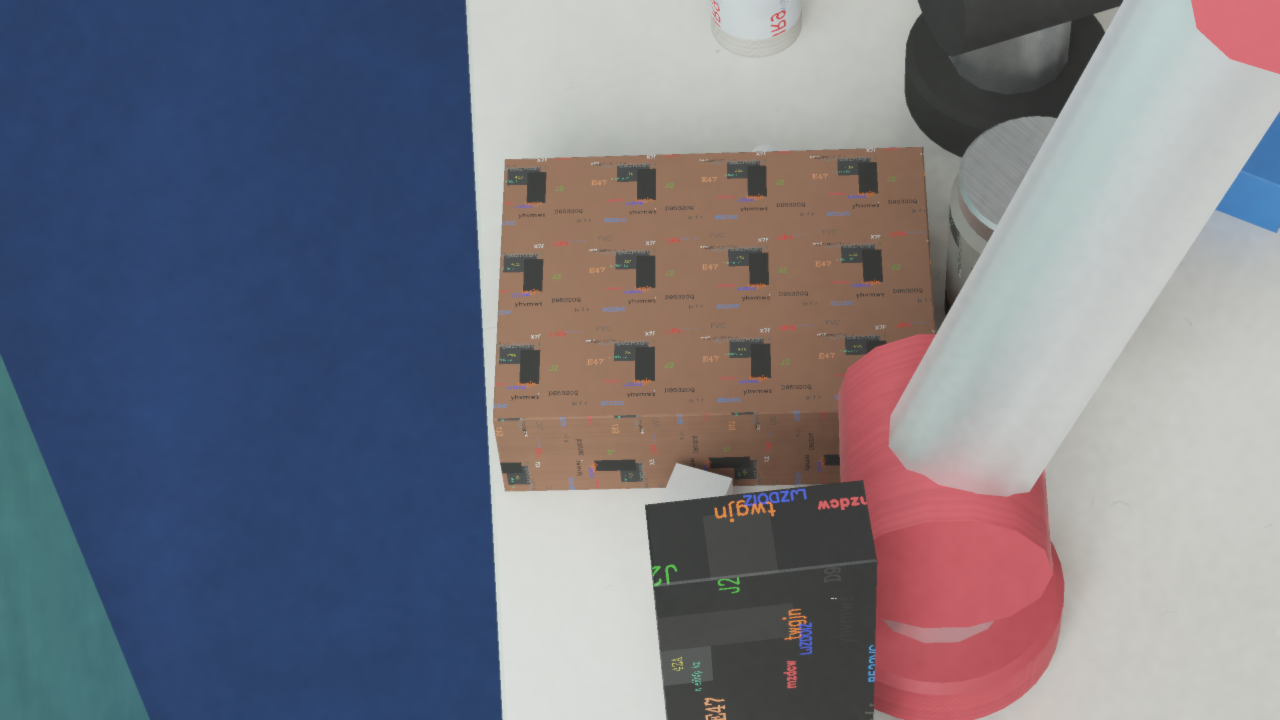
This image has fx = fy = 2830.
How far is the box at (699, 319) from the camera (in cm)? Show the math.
Physical span ≈ 20.7 cm
Edge pixels: (497, 326), (933, 313)
Span in the image = √((933 - 497)² + (326 - 313)²) = 436 px
Distance = focal length × physical span / span in the image = 2830 × 20.7 / 436 = 134.4 cm
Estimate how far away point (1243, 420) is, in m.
1.368
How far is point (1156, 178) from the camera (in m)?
0.999
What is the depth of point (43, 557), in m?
1.955
